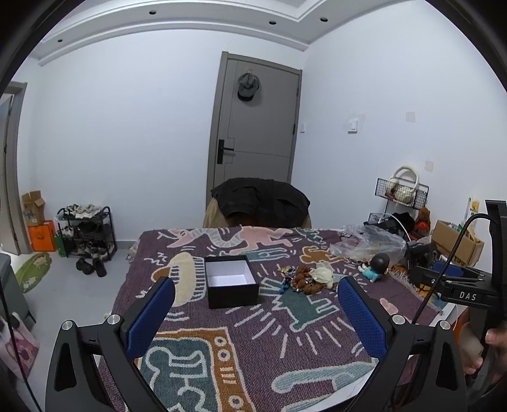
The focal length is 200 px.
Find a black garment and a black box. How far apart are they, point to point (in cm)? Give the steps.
Black garment: pixel (273, 202), depth ≈ 94.2 cm
Black box: pixel (222, 273), depth ≈ 47.0 cm
Difference in the image plane ≈ 27.9 cm
Depth difference = 94.2 − 47.0 = 47.2 cm
Total distance = √(difference in the image plane² + depth difference²) = √(27.9² + 47.2²) = 54.8 cm
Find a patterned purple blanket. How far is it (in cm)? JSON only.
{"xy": [280, 354], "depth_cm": 27.5}
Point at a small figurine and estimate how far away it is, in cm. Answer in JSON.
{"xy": [379, 263], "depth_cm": 46.5}
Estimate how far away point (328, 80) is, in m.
1.29
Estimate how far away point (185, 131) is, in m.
1.58
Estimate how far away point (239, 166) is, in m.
1.86
